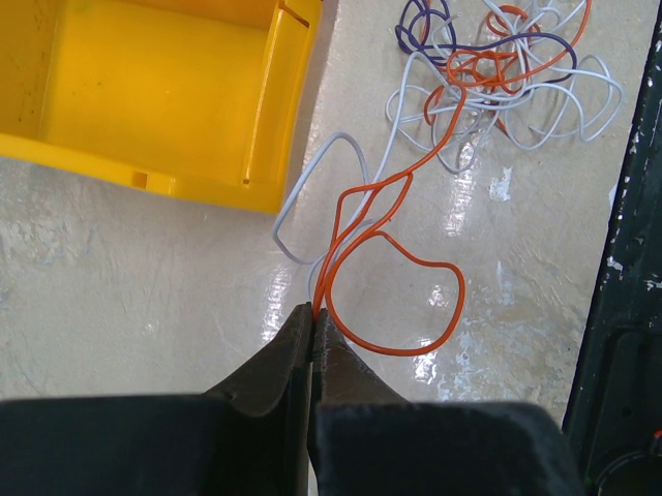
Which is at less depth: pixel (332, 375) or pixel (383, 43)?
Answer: pixel (332, 375)
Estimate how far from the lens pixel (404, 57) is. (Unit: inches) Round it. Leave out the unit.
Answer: 10
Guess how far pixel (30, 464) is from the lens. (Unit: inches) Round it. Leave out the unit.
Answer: 1
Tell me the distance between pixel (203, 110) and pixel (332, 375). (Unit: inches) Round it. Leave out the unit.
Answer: 9
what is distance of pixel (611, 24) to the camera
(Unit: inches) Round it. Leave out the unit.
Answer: 9
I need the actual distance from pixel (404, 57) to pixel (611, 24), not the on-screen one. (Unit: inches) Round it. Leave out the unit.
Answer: 5
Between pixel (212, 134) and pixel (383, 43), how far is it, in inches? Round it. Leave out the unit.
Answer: 5
